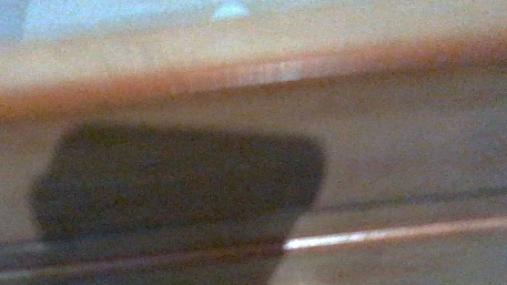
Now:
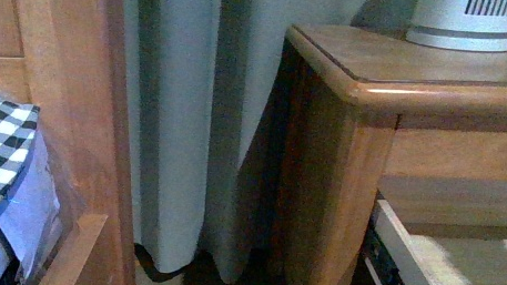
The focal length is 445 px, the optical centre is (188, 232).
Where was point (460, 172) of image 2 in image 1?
out of view
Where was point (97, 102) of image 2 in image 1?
out of view
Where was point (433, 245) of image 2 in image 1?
out of view
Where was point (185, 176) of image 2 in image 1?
out of view
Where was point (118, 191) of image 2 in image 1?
out of view
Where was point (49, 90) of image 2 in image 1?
out of view
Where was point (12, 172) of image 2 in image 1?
out of view
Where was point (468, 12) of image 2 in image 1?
out of view
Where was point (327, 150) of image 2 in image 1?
out of view
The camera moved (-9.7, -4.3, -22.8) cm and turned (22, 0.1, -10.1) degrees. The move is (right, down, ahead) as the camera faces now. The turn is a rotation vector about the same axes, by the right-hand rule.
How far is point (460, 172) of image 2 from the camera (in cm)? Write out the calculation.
Same point in image 1: out of view, so can't triangulate
Depth by eye ≈ 42.1 cm
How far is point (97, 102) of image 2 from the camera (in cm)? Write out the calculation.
Same point in image 1: out of view, so can't triangulate
Depth by eye ≈ 32.5 cm
